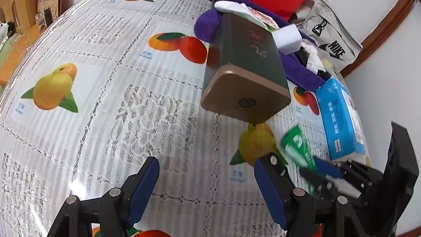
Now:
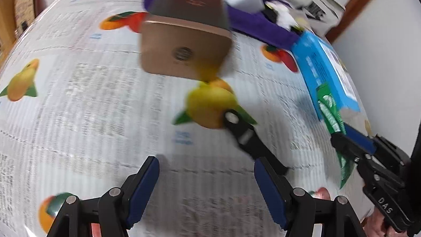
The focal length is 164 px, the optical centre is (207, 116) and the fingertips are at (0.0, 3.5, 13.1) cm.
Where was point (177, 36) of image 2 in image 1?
[250, 90]
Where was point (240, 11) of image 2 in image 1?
[282, 53]
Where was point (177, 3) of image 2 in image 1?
[247, 51]
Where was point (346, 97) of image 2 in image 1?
[356, 143]
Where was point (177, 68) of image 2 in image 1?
[235, 111]
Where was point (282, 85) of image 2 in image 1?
[306, 128]
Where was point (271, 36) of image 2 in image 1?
[302, 79]
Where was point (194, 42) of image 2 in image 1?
[260, 95]
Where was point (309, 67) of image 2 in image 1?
[329, 112]
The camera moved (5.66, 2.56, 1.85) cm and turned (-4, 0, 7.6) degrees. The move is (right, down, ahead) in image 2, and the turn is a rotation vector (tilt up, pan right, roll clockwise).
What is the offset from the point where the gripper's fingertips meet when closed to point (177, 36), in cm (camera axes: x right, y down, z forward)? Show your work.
Match in image 1: (250, 90)
Lens distortion: large, but it has little effect on this depth
Without the rotation = (250, 90) rotated by (4, 0, -7.6) degrees = (246, 73)
Shift in x = 246 − 177 = 69 px
Pixels from centre = 246 − 207 = 39 px
Depth = (focal length × move right − pixels from centre × move ahead) ÷ shift = (164 × 5.66 − 39 × 1.85) ÷ 69 = (928.24 − 72.15) ÷ 69 = 856.09 ÷ 69 = 12.4 cm
Right of the camera ≈ -2.4 cm
Down from the camera ≈ -6.7 cm
From the fingertips = (right, down, depth) − fingertips = (-2.4, -6.7, 12.4) − (0.0, 3.5, 13.1) = (-2.4, -10.2, -0.7) cm
Between the fingers? no
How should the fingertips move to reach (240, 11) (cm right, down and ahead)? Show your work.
Match in image 1: (282, 53)
Lens distortion: too large to triangulate
Estimated depth ≈ 20.2 cm
Right of the camera ≈ 5.0 cm
Down from the camera ≈ -15.6 cm
From the fingertips = (right, down, depth) − fingertips = (5.0, -15.6, 20.2) − (0.0, 3.5, 13.1) = (5.0, -19.1, 7.1) cm
Between the fingers? no
